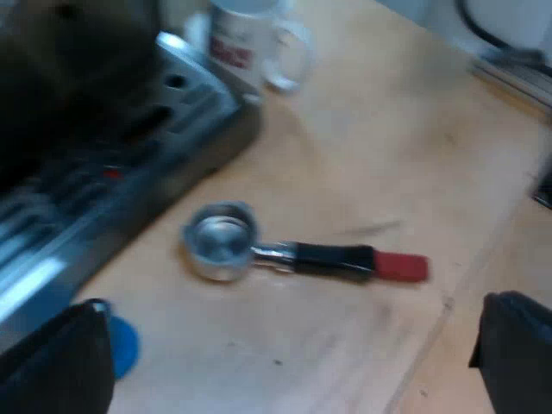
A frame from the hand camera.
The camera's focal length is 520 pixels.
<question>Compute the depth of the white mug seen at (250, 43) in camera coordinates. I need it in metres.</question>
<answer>The depth is 0.512 metres.</answer>
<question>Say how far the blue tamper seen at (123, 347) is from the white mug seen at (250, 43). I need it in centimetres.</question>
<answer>About 30.7 centimetres apart.</answer>
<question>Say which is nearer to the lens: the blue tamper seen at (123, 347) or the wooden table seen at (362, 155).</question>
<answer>That would be the blue tamper.</answer>
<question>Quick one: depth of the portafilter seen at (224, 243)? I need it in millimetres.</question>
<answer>438 millimetres.</answer>
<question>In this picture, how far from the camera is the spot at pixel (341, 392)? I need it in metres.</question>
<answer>I'd say 0.398 metres.</answer>
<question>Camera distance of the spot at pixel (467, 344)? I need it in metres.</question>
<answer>The spot at pixel (467, 344) sits about 0.436 metres away.</answer>
